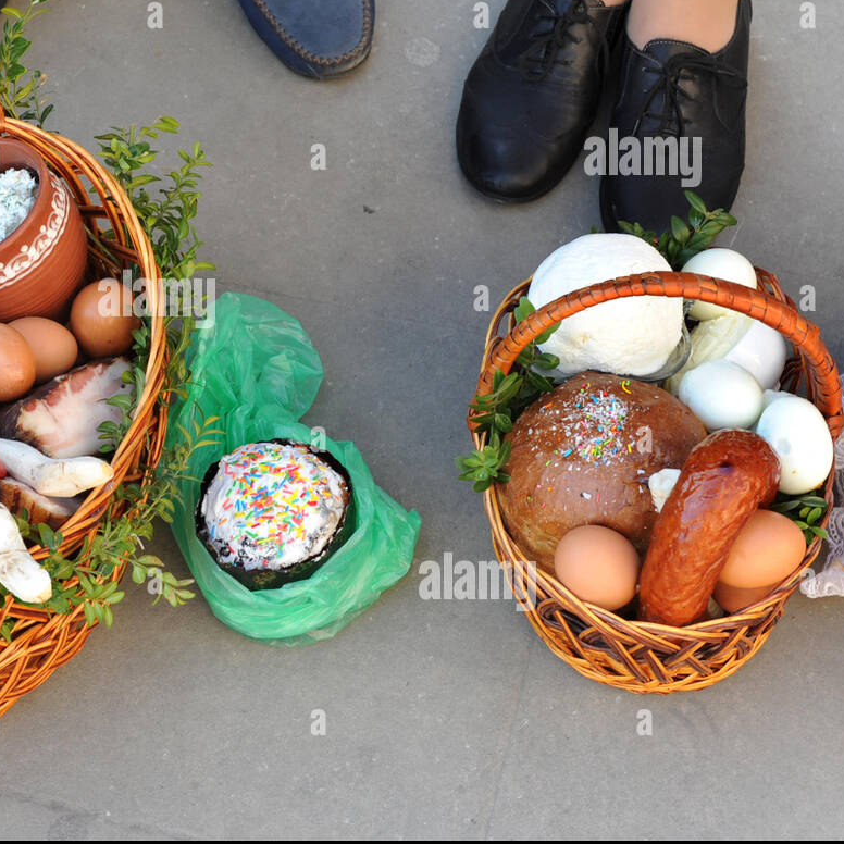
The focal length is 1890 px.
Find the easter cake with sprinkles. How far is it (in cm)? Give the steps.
Location: (593, 460)
Edges: (508, 528), (673, 396)
Size in the image = sqrt((673 - 508)^2 + (528 - 396)^2) = 211 px
Real size: about 12.7 cm
Distance from the camera = focal length * real size / size in the image = 1890 * 12.7 / 211 = 113.8 cm
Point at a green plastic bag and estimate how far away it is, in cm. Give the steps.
Location: (260, 409)
Edges: (223, 296), (331, 635)
Size in the image = sqrt((331 - 223)^2 + (635 - 296)^2) = 356 px
Real size: about 23.6 cm
Distance from the camera = focal length * real size / size in the image = 1890 * 23.6 / 356 = 125.3 cm
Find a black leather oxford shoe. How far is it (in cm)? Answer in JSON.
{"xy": [536, 87], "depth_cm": 137.2}
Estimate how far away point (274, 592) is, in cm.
119.3
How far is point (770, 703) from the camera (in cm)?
120.0
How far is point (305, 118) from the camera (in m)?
1.458
